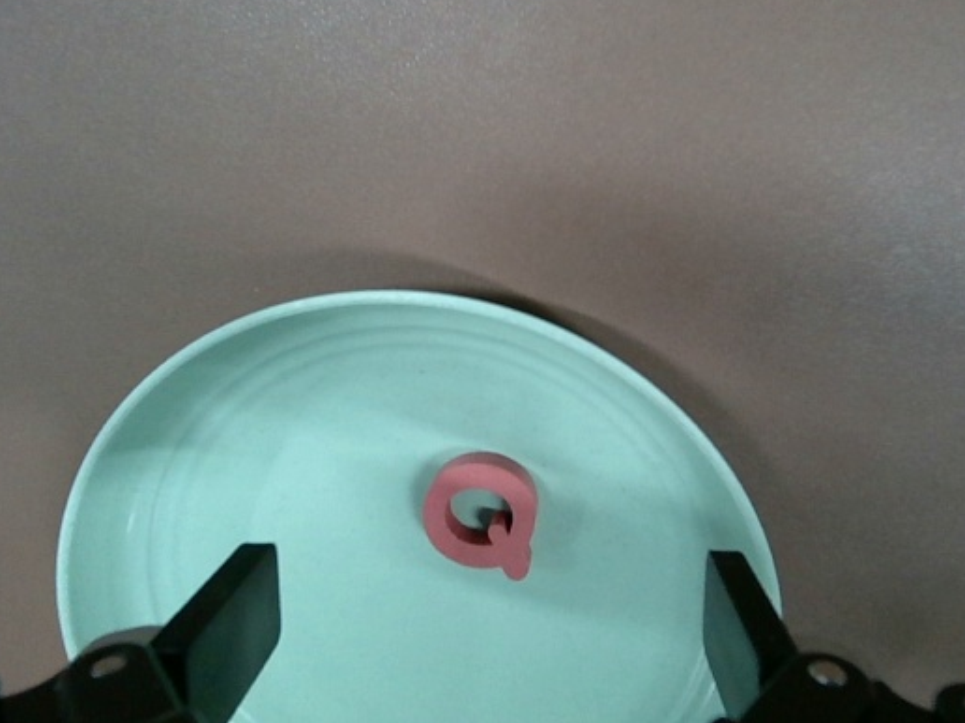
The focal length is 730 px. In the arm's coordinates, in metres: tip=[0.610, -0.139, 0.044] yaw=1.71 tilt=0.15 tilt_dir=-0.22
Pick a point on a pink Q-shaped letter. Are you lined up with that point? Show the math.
Pink Q-shaped letter: pixel (485, 516)
Spot straight below the gripper: (509, 502)
Gap right in the image ≈ -0.007 m
Gap up in the image ≈ -0.007 m
Image right, in the arm's axes = (cos(yaw), sin(yaw)) = (cos(1.71), sin(1.71)) = (-0.139, 0.990)
Image up, in the arm's axes = (-sin(yaw), cos(yaw)) = (-0.990, -0.139)
Move = gap right · image right + gap up · image up = -0.007 · (-0.139, 0.990) + (-0.007) · (-0.990, -0.139) = (0.008, -0.006) m
Goal = tip + move = (0.610, -0.139) + (0.008, -0.006) = (0.618, -0.145) m
Length of the move = √(0.008² + (-0.006)²) = 0.010 m
Lined up (within 0.02 m)? 0.010 < 0.02, so yes
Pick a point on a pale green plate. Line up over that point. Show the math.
Pale green plate: pixel (217, 438)
Spot straight below the gripper: (509, 502)
Gap right in the image ≈ -0.083 m
Gap up in the image ≈ 0.018 m
Image right, in the arm's axes = (cos(yaw), sin(yaw)) = (cos(1.71), sin(1.71)) = (-0.139, 0.990)
Image up, in the arm's axes = (-sin(yaw), cos(yaw)) = (-0.990, -0.139)
Move = gap right · image right + gap up · image up = -0.083 · (-0.139, 0.990) + 0.018 · (-0.990, -0.139) = (-0.006, -0.085) m
Goal = tip + move = (0.610, -0.139) + (-0.006, -0.085) = (0.604, -0.224) m
Length of the move = √((-0.006)² + (-0.085)²) = 0.085 m
Lined up to begin with (within 0.02 m)? 0.085 ≥ 0.02, so no
